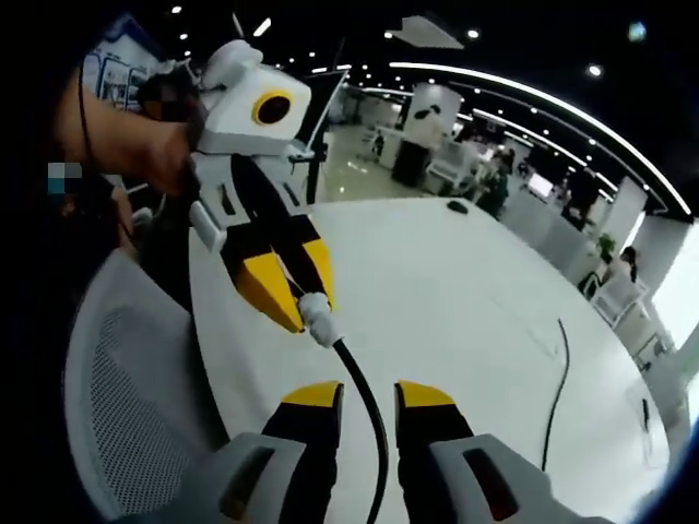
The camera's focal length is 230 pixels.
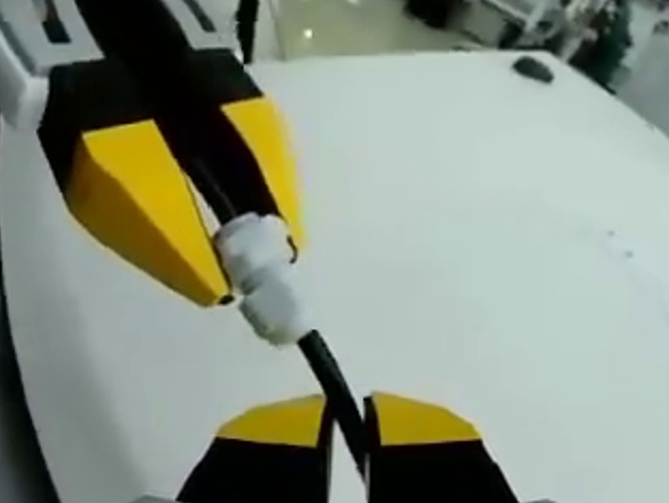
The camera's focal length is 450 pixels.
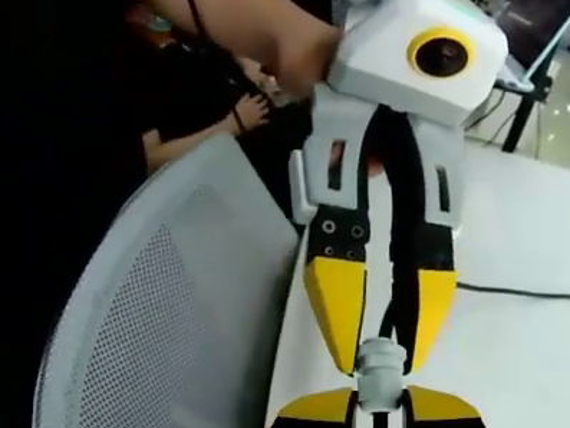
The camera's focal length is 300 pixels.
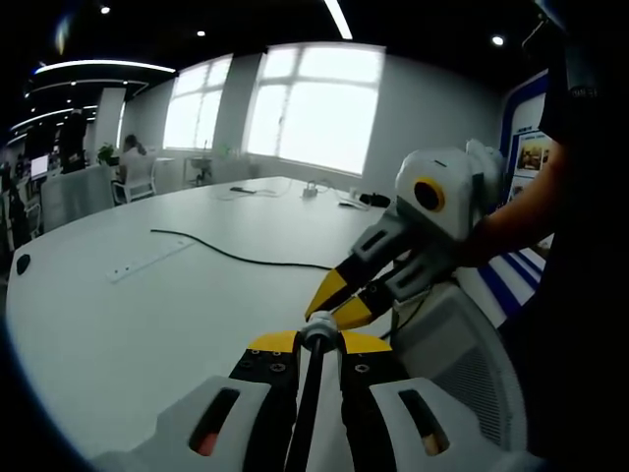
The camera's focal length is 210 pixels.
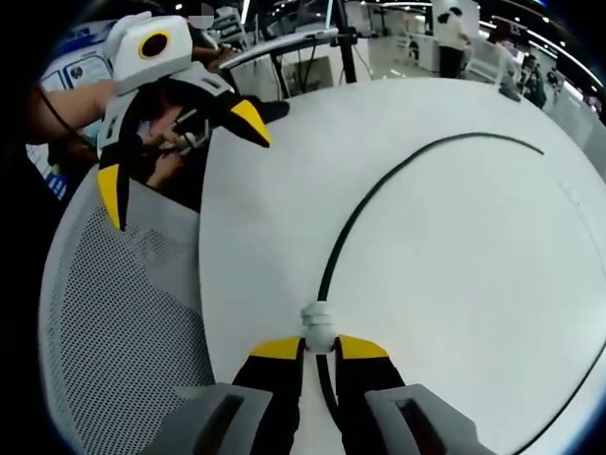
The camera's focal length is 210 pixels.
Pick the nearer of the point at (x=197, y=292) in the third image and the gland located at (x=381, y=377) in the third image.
the gland located at (x=381, y=377) in the third image
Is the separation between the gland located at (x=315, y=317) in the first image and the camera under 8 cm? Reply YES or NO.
NO
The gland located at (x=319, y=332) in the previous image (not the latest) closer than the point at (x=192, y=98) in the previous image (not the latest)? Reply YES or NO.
YES
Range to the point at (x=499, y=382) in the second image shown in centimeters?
33.2 cm
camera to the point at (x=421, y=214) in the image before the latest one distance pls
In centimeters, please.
15.8 cm
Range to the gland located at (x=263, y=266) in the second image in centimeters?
11.2 cm
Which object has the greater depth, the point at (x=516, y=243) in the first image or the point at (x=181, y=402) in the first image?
the point at (x=516, y=243) in the first image
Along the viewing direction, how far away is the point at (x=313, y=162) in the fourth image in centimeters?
249.9 cm
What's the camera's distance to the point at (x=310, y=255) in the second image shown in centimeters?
38.5 cm
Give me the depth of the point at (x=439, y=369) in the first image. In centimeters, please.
31.6 cm
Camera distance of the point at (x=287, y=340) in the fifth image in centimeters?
9.7 cm
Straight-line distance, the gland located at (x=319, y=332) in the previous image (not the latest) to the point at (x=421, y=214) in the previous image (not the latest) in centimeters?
12.2 cm
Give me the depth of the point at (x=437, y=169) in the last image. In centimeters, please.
20.8 cm
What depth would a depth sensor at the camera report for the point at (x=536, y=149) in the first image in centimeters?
224.6 cm
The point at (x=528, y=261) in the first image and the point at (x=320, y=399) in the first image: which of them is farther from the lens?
the point at (x=528, y=261) in the first image
